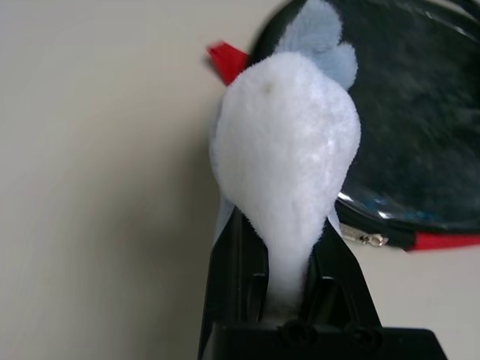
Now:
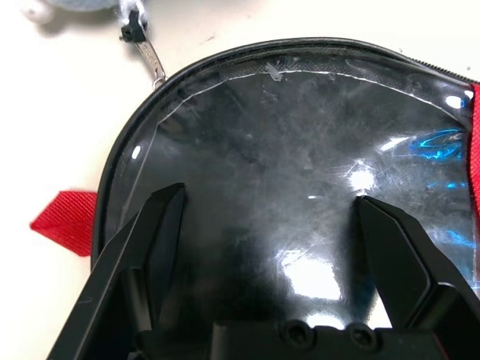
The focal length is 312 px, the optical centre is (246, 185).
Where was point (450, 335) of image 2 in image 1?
on the gripper
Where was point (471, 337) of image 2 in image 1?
on the gripper
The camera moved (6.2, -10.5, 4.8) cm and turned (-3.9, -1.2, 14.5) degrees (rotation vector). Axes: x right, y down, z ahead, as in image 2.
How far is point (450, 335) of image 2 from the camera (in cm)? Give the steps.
In image 1: it moves with the camera, so can't triangulate
Depth ≈ 7.7 cm
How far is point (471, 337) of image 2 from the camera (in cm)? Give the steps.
In image 1: it moves with the camera, so can't triangulate
Depth ≈ 7.1 cm
